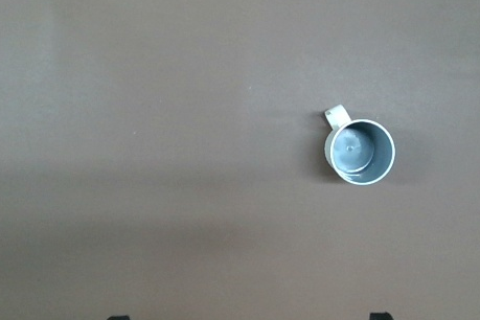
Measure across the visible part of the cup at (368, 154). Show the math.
True size: about 9.1 cm
Edges: (328, 135), (391, 166)
Size in the image = sqrt((391 - 328)^2 + (166 - 135)^2) = 70 px
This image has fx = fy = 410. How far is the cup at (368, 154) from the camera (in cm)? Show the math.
Depth = focal length * true size / size in the image = 410 * 9.1 / 70 = 53.3 cm
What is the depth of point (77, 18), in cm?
58.6
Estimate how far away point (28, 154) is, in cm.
61.0
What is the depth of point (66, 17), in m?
0.586
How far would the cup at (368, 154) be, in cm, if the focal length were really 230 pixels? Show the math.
Depth = focal length * true size / size in the image = 230 * 9.1 / 70 = 29.9 cm
